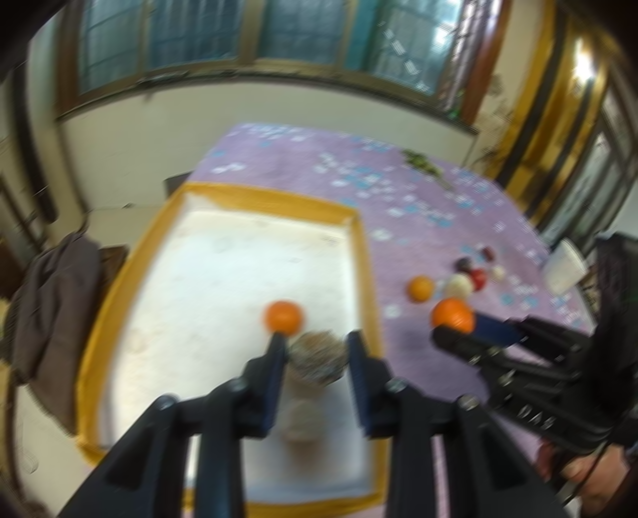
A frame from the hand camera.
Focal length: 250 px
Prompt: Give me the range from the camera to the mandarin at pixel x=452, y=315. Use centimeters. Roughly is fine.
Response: Approximately 15 centimetres.

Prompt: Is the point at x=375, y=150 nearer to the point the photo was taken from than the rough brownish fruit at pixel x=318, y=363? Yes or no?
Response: no

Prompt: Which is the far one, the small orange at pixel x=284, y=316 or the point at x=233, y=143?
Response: Looks like the point at x=233, y=143.

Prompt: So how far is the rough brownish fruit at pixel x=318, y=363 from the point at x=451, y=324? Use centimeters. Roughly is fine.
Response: Somewhere around 10 centimetres.

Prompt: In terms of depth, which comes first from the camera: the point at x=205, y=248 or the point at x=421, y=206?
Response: The point at x=205, y=248 is the nearer one.

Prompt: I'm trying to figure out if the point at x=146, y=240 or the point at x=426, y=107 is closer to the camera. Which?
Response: The point at x=146, y=240, I think.

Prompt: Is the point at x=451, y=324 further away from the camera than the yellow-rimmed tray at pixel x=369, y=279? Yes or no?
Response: no

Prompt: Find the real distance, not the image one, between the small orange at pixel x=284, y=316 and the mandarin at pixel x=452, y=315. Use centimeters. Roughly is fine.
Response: roughly 13 centimetres

